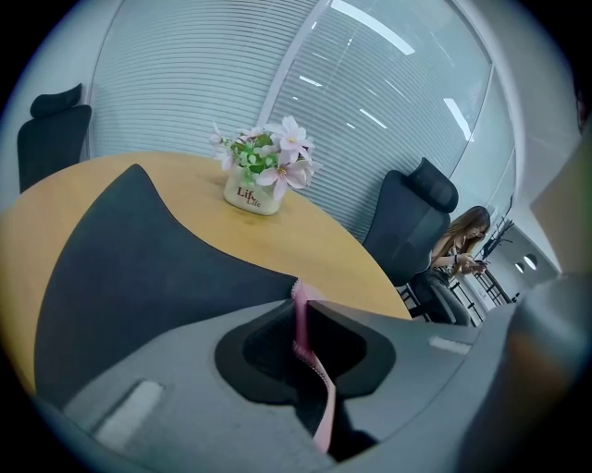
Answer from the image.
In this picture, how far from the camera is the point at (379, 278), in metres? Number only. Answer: 0.272
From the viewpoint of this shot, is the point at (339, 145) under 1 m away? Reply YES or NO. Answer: YES
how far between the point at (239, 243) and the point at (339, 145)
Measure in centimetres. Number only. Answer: 56.7
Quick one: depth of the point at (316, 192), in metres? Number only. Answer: 0.633
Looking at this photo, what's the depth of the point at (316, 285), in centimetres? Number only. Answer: 19.5
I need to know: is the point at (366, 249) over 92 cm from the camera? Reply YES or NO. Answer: NO
